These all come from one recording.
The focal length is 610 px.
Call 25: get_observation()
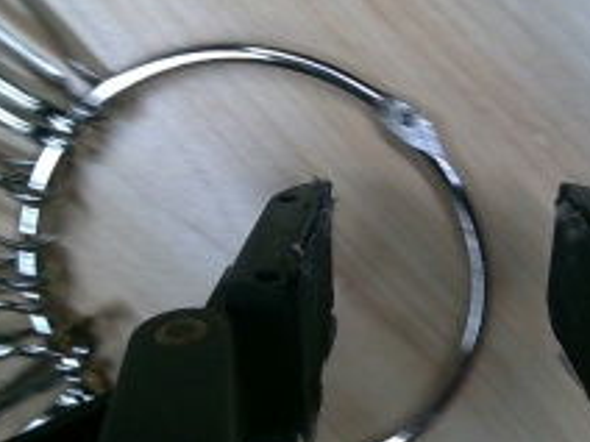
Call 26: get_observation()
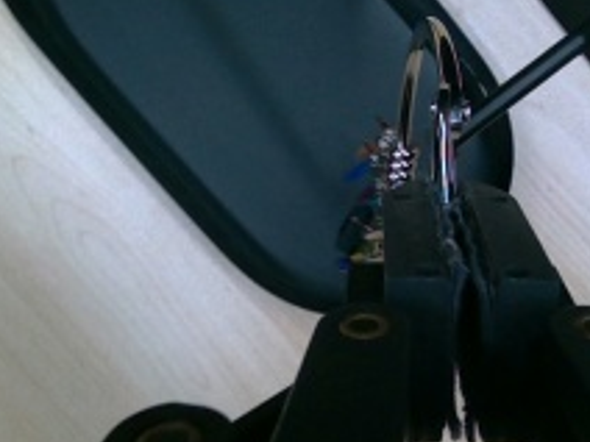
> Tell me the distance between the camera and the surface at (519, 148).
Depth: 307 millimeters.
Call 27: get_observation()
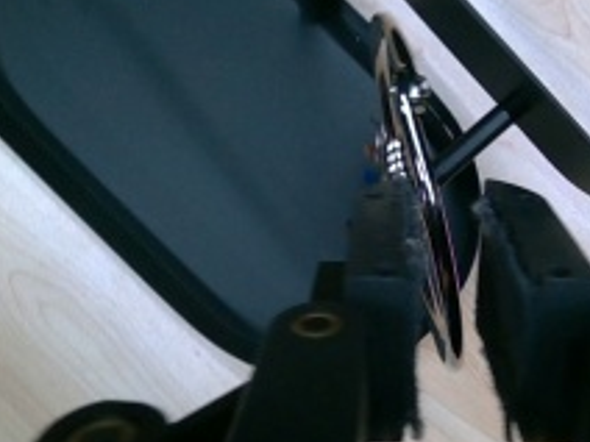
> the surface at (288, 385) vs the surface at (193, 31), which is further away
The surface at (193, 31) is farther.
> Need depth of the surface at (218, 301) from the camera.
Depth: 317 millimeters.
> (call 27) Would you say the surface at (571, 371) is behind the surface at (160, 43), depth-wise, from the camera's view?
nope
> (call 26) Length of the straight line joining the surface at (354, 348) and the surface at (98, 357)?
Around 297 millimeters, point to point.
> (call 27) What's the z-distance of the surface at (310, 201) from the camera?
About 310 millimeters.
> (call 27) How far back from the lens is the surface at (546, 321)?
That's 74 millimeters.
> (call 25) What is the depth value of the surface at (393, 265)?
I'd estimate 120 millimeters.
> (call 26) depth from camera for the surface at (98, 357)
It's about 341 millimeters away.
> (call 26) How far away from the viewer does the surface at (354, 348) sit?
71 millimeters from the camera.
